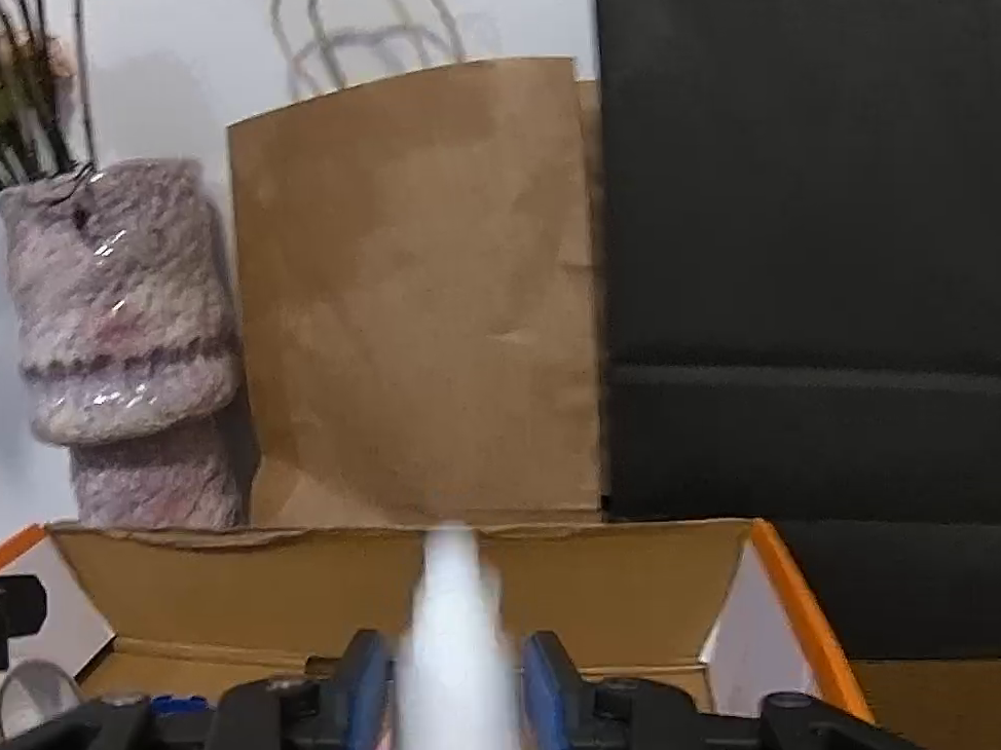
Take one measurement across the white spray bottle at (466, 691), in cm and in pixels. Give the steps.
Physical size ≈ 2.0 cm
Opposite edges: (396, 691), (517, 691)
Apparent size = 517 - 396 = 121 px
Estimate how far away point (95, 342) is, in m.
0.365
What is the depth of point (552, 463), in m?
0.361
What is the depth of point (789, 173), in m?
0.262
